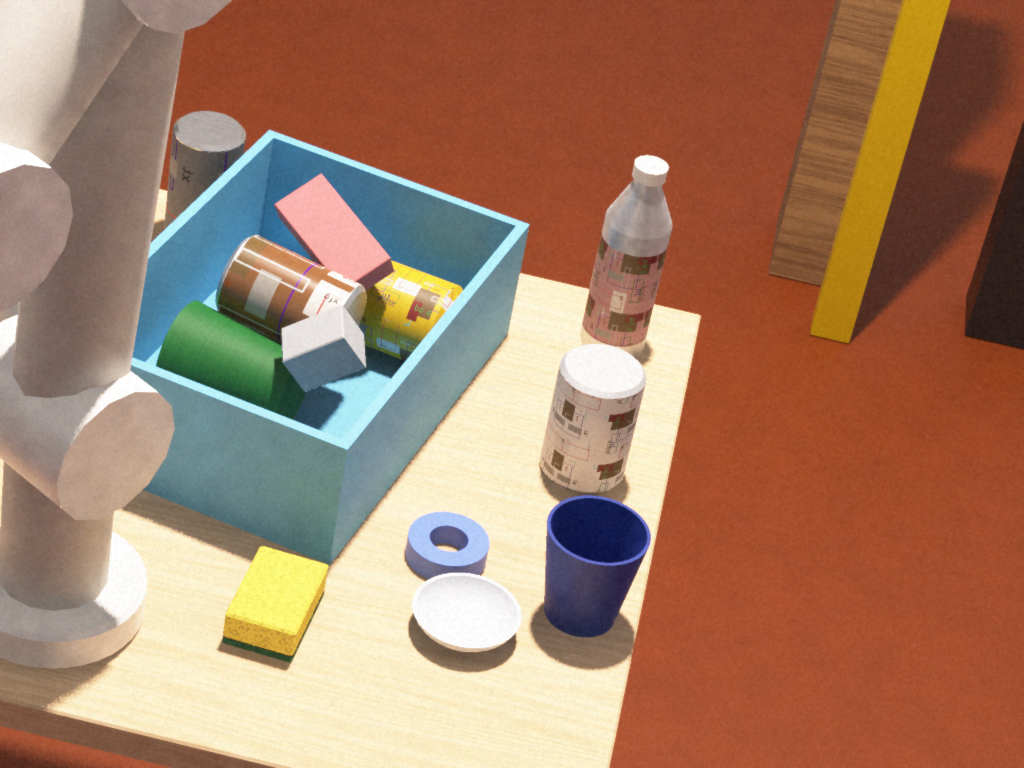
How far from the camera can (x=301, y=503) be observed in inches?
79.26

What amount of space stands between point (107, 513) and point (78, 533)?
3.6 centimetres

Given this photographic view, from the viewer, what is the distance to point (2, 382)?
1.797m

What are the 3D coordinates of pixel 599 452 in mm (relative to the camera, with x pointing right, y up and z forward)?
(74, -58, 2130)

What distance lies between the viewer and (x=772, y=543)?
11.082ft

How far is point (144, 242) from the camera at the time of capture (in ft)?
5.698

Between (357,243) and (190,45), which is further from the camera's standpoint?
(190,45)

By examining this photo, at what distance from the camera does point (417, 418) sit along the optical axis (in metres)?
2.132

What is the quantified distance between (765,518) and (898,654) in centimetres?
28.6

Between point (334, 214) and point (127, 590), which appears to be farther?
point (334, 214)

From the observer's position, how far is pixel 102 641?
1.894 metres

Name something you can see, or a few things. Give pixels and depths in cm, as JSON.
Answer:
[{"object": "bottle", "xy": [629, 262], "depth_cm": 225.9}, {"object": "block", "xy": [323, 348], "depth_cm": 205.7}]

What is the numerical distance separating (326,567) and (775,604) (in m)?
1.388

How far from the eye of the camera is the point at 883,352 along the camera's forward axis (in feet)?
12.392

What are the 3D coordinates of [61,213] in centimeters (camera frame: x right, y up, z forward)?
(-28.3, 10.7, 159.4)

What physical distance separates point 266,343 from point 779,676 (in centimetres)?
125.0

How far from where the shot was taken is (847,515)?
345.1 centimetres
